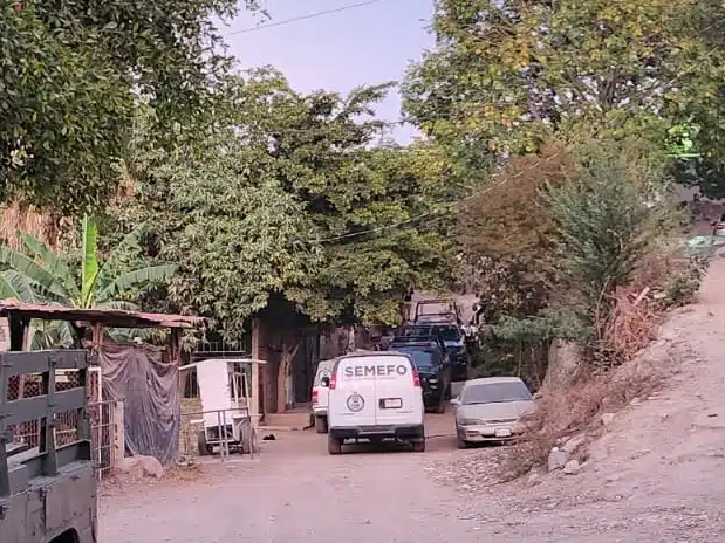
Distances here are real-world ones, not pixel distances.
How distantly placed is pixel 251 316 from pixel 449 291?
589cm

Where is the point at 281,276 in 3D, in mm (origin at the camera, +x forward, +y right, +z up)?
(35175, -1853, -122)

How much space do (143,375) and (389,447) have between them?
20.6 feet

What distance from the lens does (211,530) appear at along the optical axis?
667 inches

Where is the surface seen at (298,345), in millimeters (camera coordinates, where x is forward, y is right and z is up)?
(42573, -1790, -2054)

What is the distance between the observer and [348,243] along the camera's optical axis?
37.2m

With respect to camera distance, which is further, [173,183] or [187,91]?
[173,183]

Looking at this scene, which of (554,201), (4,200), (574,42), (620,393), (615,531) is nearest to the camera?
(4,200)

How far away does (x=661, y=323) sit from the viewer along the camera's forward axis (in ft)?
87.4

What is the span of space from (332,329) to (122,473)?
20.6 meters

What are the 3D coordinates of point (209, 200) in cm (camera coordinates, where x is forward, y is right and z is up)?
(3467, -348, 160)

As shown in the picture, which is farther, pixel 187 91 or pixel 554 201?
pixel 554 201

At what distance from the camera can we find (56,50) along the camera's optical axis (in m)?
9.66

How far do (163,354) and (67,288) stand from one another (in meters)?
5.31

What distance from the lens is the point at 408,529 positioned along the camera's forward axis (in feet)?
54.3

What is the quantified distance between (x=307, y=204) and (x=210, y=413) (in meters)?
9.23

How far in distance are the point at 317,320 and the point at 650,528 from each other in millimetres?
22289

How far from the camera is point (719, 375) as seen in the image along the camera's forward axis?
22.4m

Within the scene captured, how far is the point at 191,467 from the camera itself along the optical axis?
2585cm

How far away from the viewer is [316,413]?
3320cm

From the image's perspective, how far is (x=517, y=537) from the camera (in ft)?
51.4

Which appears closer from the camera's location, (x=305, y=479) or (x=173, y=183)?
(x=305, y=479)

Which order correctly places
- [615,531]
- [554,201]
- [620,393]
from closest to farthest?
[615,531] → [620,393] → [554,201]
